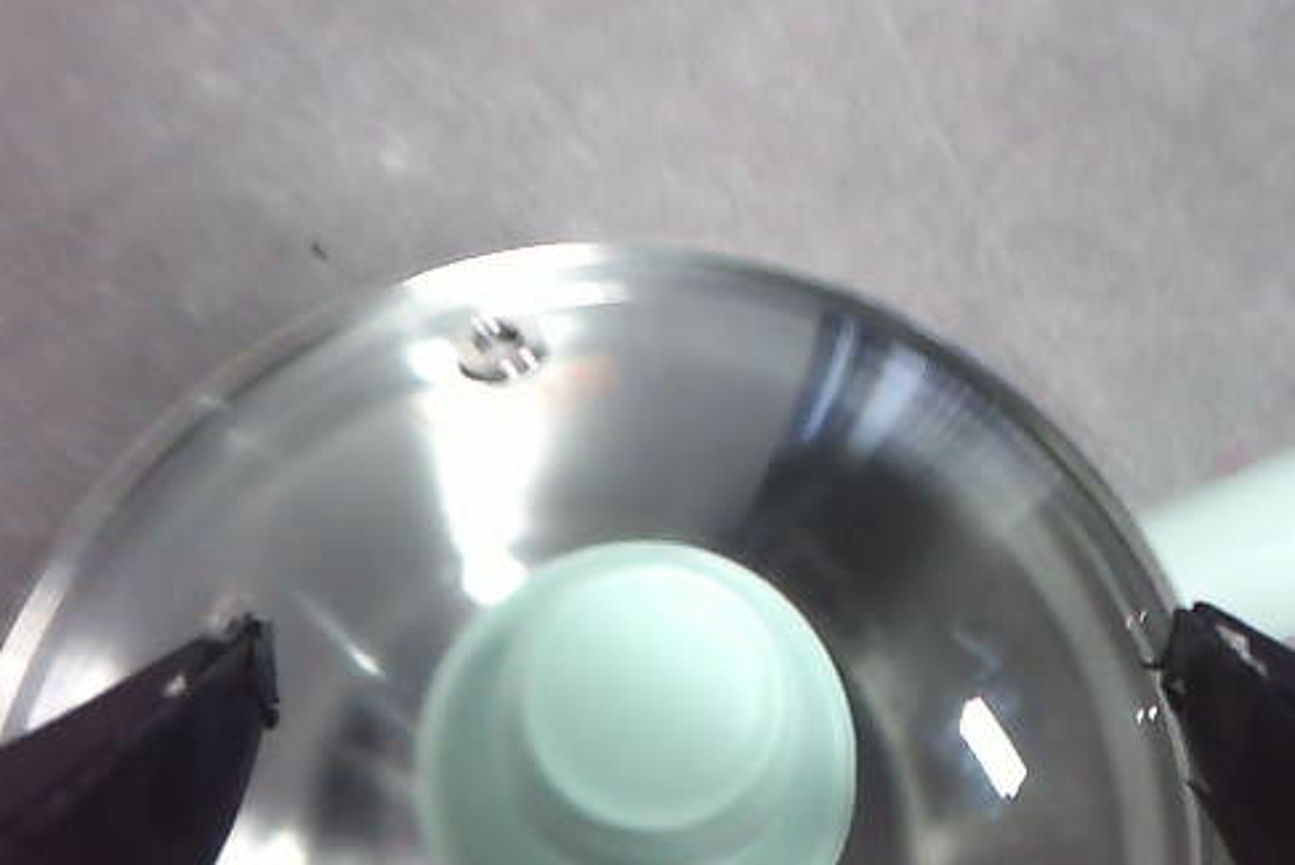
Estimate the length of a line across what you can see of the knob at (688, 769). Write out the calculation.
Physical size ~ 5.0 cm
Edges: (416, 769), (857, 769)
Apparent size = 857 - 416 = 441 px
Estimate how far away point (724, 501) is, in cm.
18.8
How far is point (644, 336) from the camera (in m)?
0.186
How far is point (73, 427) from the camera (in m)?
0.317
